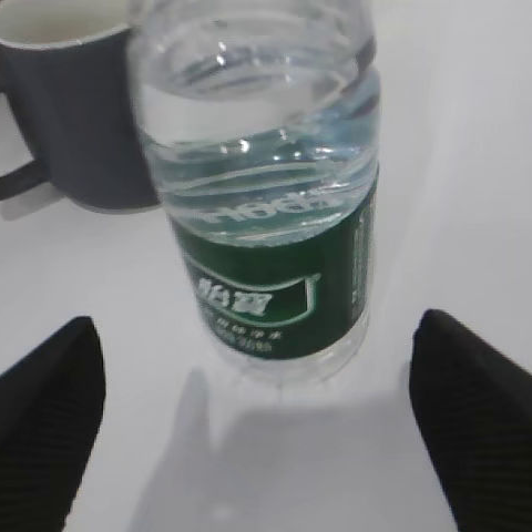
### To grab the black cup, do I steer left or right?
That's left.

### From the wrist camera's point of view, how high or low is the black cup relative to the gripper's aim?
About 0.044 metres up.

